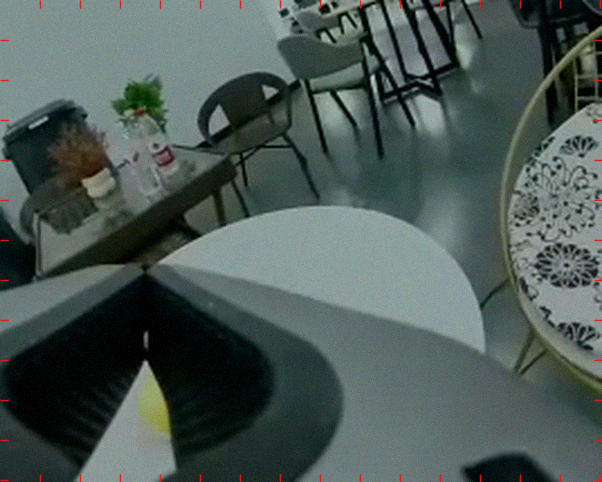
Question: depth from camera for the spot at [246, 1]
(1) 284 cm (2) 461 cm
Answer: (1) 284 cm

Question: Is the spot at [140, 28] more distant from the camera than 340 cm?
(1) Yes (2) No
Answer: (2) No

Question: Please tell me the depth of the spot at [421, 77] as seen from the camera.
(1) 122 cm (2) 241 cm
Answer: (2) 241 cm

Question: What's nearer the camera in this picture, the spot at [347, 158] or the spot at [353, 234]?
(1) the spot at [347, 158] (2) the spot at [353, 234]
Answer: (2) the spot at [353, 234]

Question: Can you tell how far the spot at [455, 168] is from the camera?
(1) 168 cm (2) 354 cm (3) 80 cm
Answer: (1) 168 cm

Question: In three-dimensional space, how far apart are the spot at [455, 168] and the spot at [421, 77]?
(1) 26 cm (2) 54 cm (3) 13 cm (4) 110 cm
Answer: (4) 110 cm

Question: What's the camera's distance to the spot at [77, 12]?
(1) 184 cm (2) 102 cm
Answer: (1) 184 cm

